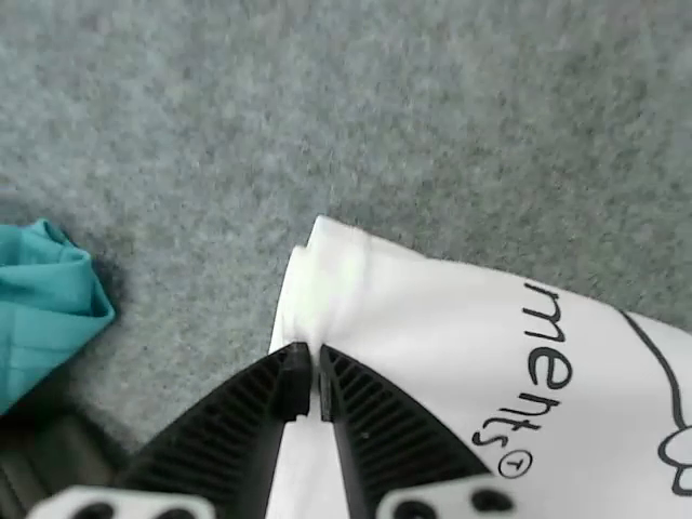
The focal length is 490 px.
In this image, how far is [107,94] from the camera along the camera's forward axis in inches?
6.14

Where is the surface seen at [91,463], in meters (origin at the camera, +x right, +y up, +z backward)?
(-0.080, -0.068, -0.163)

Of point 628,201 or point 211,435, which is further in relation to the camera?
point 628,201

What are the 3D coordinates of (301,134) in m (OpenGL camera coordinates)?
(-0.011, 0.039, -0.159)

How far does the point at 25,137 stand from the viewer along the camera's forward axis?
0.516ft

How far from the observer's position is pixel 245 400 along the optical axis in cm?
9.9

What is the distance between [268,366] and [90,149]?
0.098 m

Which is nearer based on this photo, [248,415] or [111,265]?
[248,415]

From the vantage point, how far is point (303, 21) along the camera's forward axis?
153mm

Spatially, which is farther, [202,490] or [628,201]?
[628,201]

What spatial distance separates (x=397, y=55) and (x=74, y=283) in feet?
0.398

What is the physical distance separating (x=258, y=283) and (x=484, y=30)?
0.357ft

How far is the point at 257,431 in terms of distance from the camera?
91 mm

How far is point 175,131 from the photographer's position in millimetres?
158

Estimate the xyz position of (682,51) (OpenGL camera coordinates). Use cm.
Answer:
(11.2, 6.6, -15.7)

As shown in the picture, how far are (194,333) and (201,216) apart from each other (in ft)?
0.132

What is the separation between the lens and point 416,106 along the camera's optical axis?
0.158 m

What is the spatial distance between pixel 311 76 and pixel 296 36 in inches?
0.50

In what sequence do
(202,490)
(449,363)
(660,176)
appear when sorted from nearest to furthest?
1. (202,490)
2. (449,363)
3. (660,176)

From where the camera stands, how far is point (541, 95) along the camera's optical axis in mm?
159

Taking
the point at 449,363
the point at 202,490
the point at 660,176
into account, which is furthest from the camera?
the point at 660,176

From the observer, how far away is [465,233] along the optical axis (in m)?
0.165

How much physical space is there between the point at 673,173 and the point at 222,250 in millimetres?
152
